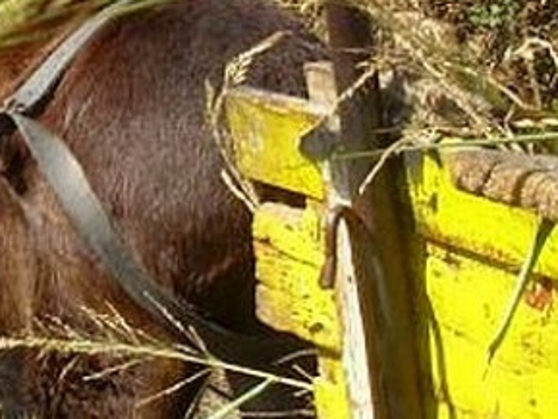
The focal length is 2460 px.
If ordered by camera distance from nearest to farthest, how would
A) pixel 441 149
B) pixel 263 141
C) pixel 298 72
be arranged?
pixel 441 149 → pixel 263 141 → pixel 298 72

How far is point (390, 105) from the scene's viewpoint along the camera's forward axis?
111 inches

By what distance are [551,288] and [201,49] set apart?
1.86 meters

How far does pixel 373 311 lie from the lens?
115 inches

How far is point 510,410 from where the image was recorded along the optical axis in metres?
2.75

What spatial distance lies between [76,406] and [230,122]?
4.06 ft

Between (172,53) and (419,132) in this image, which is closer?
(419,132)

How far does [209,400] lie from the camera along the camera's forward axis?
5.48m

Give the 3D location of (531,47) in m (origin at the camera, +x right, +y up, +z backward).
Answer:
(0.29, 0.19, -2.82)

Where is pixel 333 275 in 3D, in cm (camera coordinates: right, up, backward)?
(7, -8, -299)

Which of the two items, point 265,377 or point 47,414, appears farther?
point 47,414

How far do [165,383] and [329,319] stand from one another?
1.28m

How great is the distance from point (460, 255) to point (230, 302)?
1535mm

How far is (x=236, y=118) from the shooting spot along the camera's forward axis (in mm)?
3321

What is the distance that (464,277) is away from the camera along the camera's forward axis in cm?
278

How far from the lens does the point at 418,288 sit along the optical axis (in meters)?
2.90

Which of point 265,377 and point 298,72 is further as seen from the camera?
point 298,72

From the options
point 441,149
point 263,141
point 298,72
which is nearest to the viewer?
point 441,149

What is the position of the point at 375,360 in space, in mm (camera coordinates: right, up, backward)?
(115, -180, -2932)

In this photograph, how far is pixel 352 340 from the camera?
2.97 m

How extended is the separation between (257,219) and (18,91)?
1.30 metres

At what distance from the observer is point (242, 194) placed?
11.5 ft

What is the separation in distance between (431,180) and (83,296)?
1.68 metres
